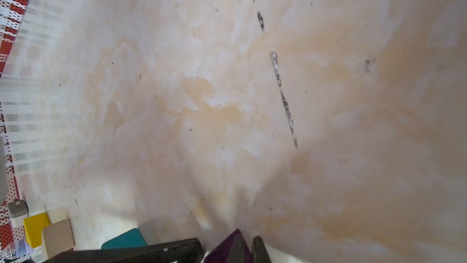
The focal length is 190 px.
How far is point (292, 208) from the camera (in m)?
0.094
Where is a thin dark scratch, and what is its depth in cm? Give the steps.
Position in the image: (273, 54)
Endpoints: (272, 52), (296, 147)
Size in the image = √((296 - 272)² + (147 - 52)²) = 98 px
Real size ≈ 4.3 cm
Depth = focal length × real size / size in the image = 190 × 4.3 / 98 = 8.3 cm
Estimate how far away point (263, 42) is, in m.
0.093
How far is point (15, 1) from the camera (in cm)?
35.7
